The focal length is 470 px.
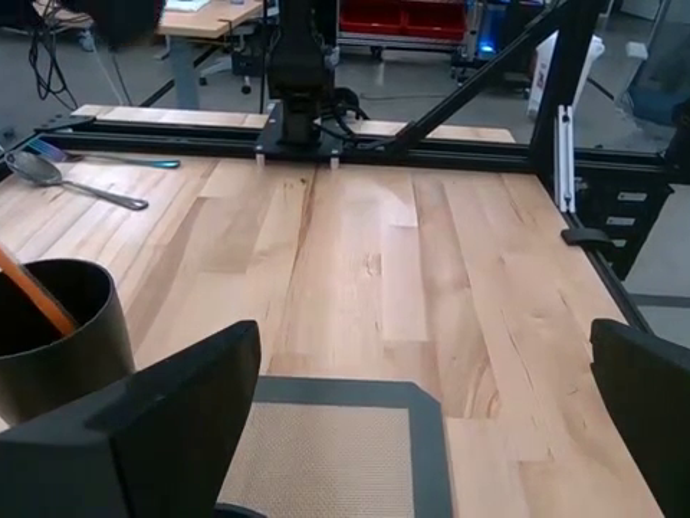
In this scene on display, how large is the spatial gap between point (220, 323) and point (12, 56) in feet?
14.749

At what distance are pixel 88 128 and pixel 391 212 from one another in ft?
1.651

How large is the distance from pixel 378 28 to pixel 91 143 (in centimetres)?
426.3

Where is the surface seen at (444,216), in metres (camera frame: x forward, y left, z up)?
(0.593, -0.130, 0.055)

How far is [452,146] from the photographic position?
736 millimetres

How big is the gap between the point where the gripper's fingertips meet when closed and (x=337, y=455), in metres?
0.250

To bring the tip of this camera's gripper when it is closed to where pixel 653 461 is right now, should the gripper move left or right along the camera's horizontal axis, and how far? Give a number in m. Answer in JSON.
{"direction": "right", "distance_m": 0.037}

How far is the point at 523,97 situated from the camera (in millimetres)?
3664

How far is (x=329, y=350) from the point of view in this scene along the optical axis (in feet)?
1.335

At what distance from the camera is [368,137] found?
737 mm

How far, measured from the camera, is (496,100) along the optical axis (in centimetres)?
361.7

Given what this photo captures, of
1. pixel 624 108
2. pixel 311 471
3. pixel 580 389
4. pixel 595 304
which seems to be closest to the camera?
pixel 311 471

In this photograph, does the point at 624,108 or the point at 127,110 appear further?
the point at 624,108

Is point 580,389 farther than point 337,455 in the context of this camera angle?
Yes

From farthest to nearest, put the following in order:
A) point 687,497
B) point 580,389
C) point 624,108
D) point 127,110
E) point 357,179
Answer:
1. point 624,108
2. point 127,110
3. point 357,179
4. point 580,389
5. point 687,497

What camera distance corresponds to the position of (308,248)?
0.530m

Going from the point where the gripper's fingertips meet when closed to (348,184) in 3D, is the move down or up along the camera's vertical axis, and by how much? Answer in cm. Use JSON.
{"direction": "up", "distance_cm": 12.4}

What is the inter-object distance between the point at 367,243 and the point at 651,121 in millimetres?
3300

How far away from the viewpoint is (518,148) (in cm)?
73.2

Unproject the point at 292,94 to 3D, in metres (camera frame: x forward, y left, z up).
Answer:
(0.658, 0.071, 0.229)

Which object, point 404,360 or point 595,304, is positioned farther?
point 595,304

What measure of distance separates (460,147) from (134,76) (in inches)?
133.24

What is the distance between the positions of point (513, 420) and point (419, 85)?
380.1 cm

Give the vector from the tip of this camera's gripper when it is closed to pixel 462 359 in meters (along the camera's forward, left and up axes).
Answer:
(0.291, -0.083, -0.067)

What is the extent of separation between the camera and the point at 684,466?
73 mm

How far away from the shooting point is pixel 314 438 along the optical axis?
13.30 inches

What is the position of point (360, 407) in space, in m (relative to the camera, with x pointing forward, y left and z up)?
(0.358, -0.012, -0.115)
